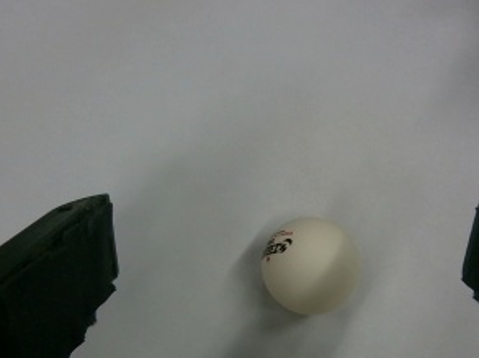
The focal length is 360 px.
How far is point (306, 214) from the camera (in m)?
0.182
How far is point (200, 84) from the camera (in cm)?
21.3
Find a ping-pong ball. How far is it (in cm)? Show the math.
Location: (311, 262)
Edge pixels: (275, 232), (344, 300)
Span in the image = sqrt((344 - 275)**2 + (300 - 232)**2) = 97 px
Physical span ~ 3.8 cm
Distance from the camera = focal length * physical span / span in the image = 360 * 3.8 / 97 = 14.1 cm
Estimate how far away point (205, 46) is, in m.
0.226
